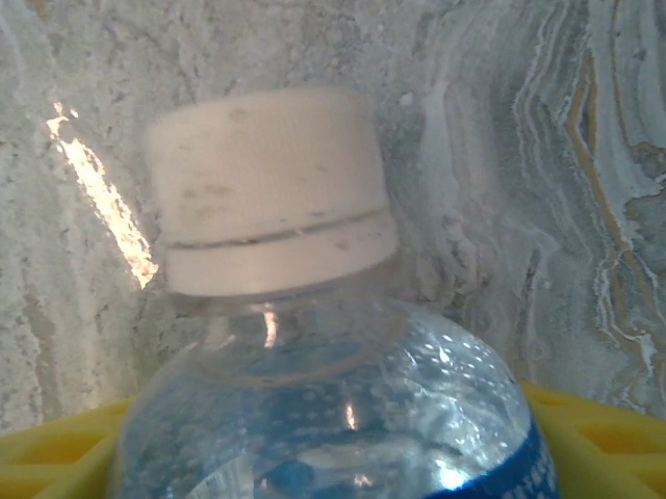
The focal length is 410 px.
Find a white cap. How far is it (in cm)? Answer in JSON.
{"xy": [269, 179], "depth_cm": 7.1}
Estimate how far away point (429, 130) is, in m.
0.085
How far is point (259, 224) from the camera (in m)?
0.071
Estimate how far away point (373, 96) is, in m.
0.083
